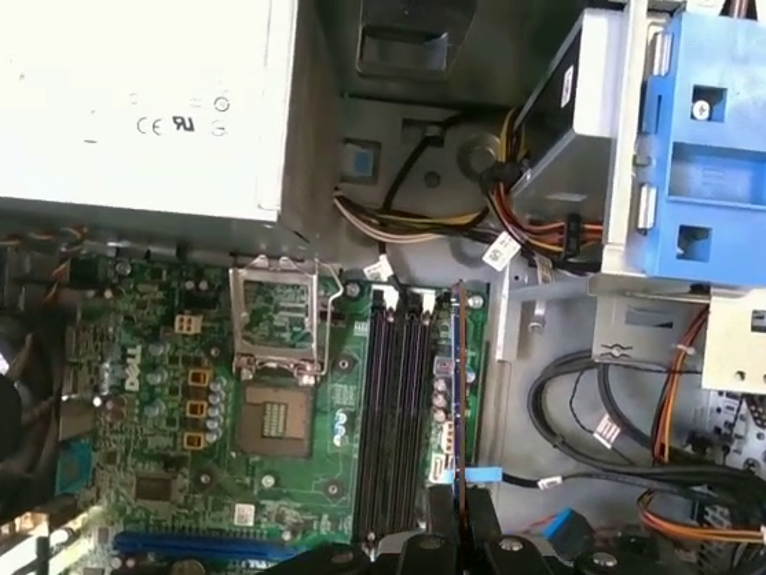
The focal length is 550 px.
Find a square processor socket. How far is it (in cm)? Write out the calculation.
Pixel: (275, 425)
Edge pixels: (240, 417), (311, 424)
Apparent size = sqrt((311 - 240)**2 + (424 - 417)**2) = 71 px
Real size ~ 4.1 cm
Depth = focal length * real size / apparent size = 550 * 4.1 / 71 = 31.8 cm
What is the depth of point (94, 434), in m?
0.313
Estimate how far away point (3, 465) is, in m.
0.230
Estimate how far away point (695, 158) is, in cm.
17.3
